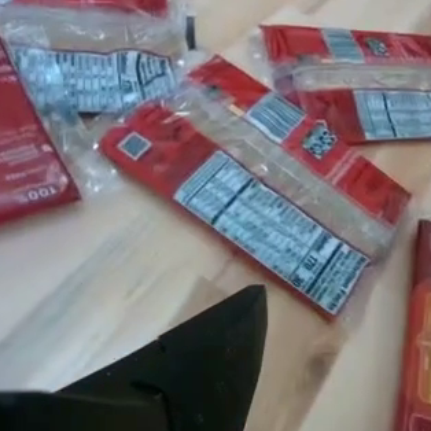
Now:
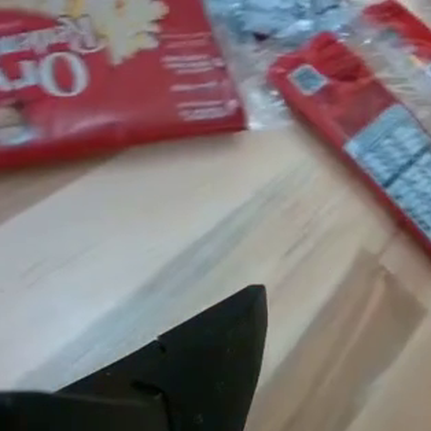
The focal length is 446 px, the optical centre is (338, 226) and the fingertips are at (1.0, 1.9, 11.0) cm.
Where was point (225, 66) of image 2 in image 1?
[55, 149]
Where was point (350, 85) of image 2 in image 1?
[174, 143]
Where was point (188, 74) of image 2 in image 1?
[19, 164]
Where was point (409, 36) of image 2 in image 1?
[231, 88]
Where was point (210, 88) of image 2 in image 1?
[41, 171]
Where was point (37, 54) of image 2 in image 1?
out of view
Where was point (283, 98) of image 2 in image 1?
[114, 165]
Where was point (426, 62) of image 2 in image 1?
[245, 109]
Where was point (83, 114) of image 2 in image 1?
out of view
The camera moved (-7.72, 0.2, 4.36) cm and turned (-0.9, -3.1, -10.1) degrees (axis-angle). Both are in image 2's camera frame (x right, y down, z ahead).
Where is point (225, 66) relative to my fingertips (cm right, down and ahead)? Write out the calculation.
Match in image 1: (55, 149)
Lens distortion: small
With the camera's turn undone = (55, 149) rotated by (0.9, 3.1, 10.1) degrees = (104, 99)
Disparity in x = 104 - 225 = -121 px
Pixels from centre = 104 - 338 = -234 px
Depth = (focal length × move right - pixels from centre × move ahead) / disparity = (446 × (-7.72) - (-234) × 4.36) / (-121) = (-3443.12 - (-1020.24)) / (-121) = -2422.88 / (-121) = 20.0 cm
Right of the camera = (x - centre x) × depth / focal length = (225 - 338) × 20.0 / 446 = -5.1 cm
Down from the camera = (y - centre y) × depth / focal length = (66 - 226) × 20.0 / 446 = -7.2 cm
From the fingertips = (right, down, depth) - fingertips = (-5.1, -7.2, 20.0) - (1.0, 1.9, 11.0) = (-6.1, -9.1, 9.0) cm
Would closing now pinch that exact spot? no
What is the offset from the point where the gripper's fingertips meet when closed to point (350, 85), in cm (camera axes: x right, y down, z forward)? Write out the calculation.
Match in image 1: (174, 143)
Lens distortion: small
With the camera's turn undone = (174, 143) rotated by (0.9, 3.1, 10.1) degrees = (218, 112)
Disparity in x = 218 - 350 = -132 px
Pixels from centre = 218 - 338 = -120 px
Depth = (focal length × move right - pixels from centre × move ahead) / disparity = (446 × (-7.72) - (-120) × 4.36) / (-132) = (-3443.12 - (-523.2)) / (-132) = -2919.92 / (-132) = 22.1 cm
Right of the camera = (x - centre x) × depth / focal length = (350 - 338) × 22.1 / 446 = 0.6 cm
Down from the camera = (y - centre y) × depth / focal length = (85 - 226) × 22.1 / 446 = -7.0 cm
From the fingertips = (right, down, depth) - fingertips = (0.6, -7.0, 22.1) - (1.0, 1.9, 11.0) = (-0.4, -8.9, 11.1) cm
Would closing now pinch that exact spot? no
